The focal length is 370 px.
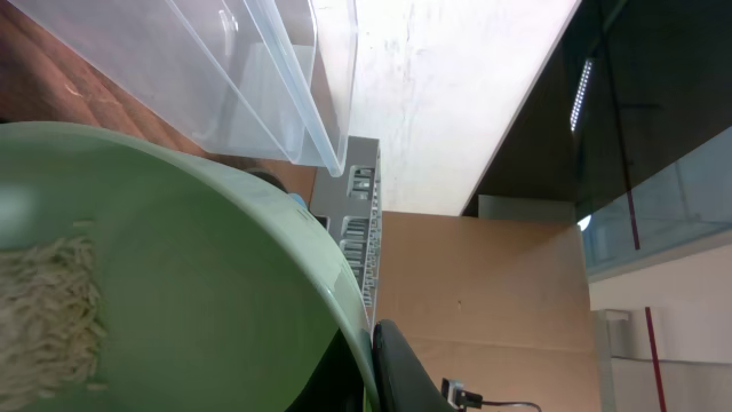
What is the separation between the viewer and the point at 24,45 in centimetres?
13.6

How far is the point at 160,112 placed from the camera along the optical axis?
21.4cm

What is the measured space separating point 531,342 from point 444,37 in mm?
958

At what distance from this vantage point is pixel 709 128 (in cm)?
81.8

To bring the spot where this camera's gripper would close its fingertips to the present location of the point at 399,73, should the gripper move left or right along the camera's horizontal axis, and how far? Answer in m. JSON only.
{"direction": "right", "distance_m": 0.053}

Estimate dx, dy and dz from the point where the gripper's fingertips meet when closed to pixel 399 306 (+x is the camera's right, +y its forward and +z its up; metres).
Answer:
(0.099, 1.089, -0.283)

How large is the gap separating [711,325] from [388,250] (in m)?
1.86

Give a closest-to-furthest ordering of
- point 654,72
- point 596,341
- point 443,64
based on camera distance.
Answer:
1. point 443,64
2. point 654,72
3. point 596,341

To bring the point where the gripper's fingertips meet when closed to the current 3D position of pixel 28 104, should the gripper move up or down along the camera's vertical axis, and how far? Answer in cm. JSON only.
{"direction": "up", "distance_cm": 7.2}

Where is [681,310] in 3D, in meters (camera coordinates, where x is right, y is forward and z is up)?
(1.667, 1.961, -0.555)

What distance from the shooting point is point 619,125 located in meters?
0.79

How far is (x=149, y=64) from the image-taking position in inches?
6.44

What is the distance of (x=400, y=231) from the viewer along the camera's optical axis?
1271mm

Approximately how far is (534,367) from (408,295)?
0.42 meters

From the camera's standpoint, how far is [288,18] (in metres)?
0.28

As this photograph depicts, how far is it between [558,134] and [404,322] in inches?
27.53

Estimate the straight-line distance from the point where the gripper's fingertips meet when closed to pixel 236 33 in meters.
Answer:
0.11

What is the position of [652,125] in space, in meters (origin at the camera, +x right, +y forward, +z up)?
(0.611, 0.792, 0.176)

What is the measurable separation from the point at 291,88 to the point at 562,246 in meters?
1.27

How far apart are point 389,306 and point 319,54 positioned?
99.9cm

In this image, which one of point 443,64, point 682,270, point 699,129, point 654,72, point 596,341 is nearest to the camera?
point 443,64

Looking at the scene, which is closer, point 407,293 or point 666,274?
point 407,293

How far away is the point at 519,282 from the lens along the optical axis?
118.9 centimetres

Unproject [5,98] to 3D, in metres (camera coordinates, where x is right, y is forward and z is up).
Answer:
(-0.129, 0.131, 0.038)

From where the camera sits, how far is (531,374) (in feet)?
3.58

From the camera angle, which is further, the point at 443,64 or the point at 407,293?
the point at 407,293
